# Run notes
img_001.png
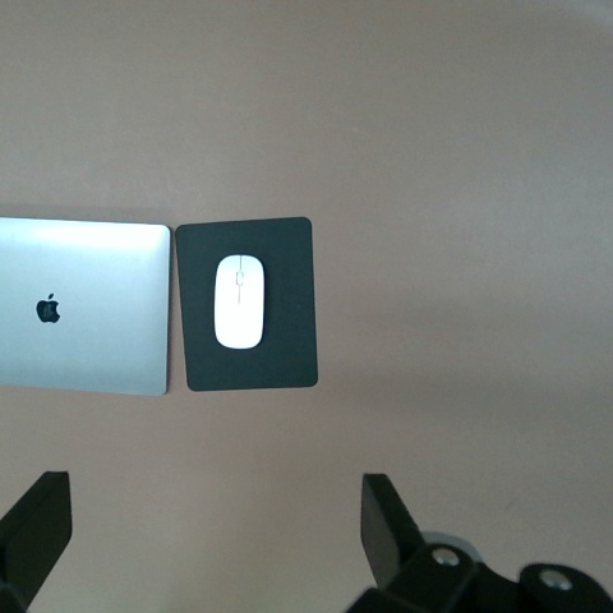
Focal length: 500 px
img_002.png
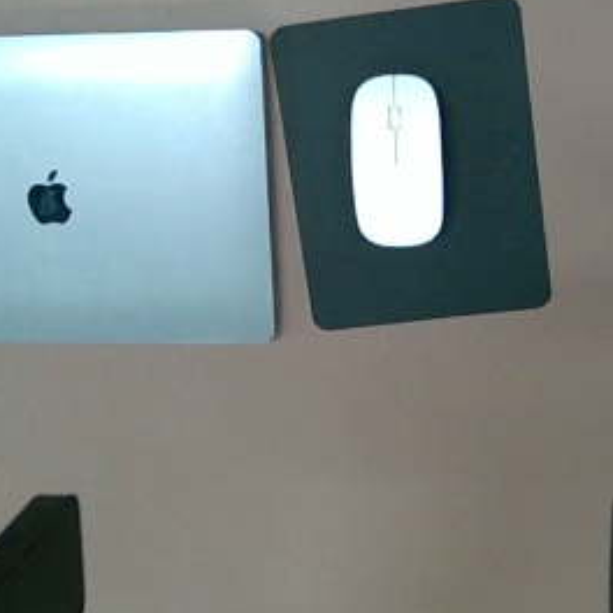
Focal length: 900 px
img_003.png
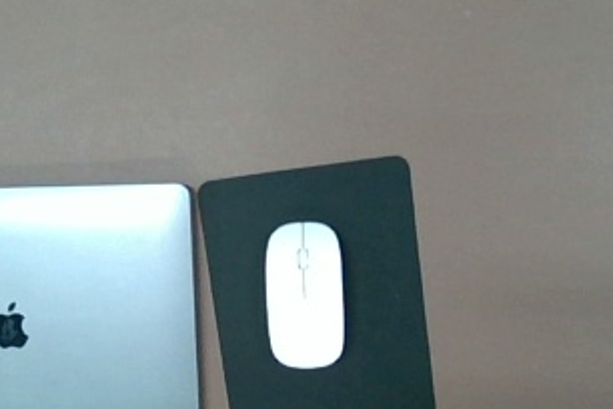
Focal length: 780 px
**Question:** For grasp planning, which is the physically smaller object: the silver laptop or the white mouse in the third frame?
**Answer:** The white mouse.

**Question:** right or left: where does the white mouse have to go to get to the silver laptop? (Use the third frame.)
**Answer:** Left.

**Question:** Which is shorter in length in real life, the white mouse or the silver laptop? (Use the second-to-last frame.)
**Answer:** The white mouse.

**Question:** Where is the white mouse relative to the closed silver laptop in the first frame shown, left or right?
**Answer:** Right.

